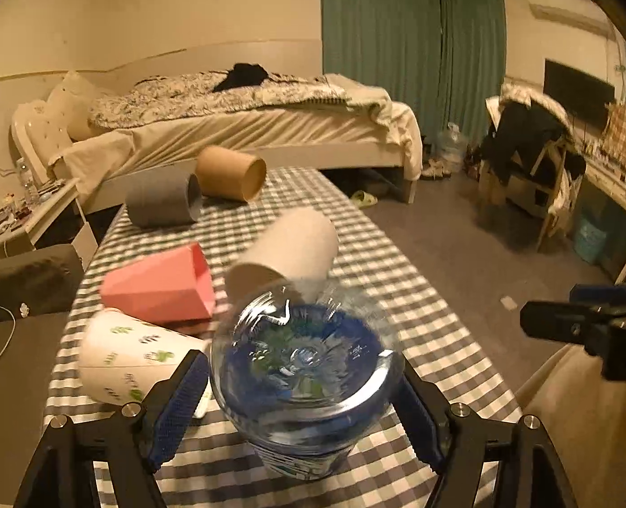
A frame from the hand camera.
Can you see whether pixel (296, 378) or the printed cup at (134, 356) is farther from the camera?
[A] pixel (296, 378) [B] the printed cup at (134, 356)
B
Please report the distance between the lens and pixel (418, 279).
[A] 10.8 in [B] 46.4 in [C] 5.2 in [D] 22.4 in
A
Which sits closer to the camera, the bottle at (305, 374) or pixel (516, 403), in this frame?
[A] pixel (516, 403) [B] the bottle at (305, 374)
B
